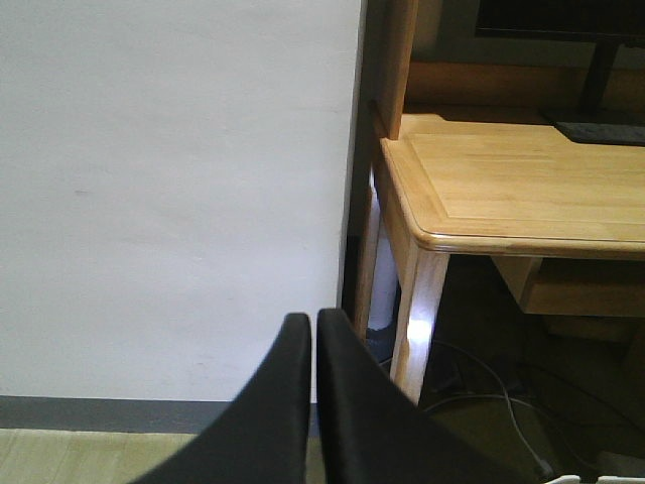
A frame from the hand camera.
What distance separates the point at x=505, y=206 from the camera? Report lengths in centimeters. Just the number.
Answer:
62.0
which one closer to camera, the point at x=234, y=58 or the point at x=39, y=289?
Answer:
point at x=234, y=58
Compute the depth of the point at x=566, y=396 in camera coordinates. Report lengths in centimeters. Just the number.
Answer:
130.8
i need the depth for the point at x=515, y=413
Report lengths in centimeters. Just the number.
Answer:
125.6
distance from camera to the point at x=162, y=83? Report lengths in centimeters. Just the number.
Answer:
70.6
